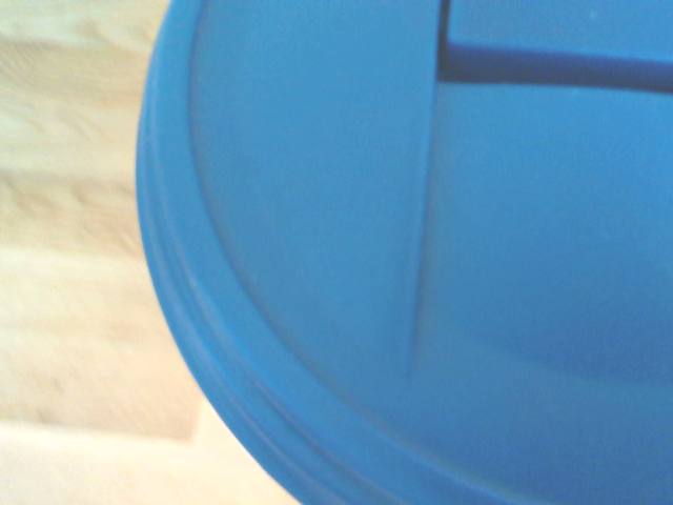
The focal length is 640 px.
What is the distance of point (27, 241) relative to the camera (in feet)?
1.245

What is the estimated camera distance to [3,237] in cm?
38.0

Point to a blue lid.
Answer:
[421, 242]
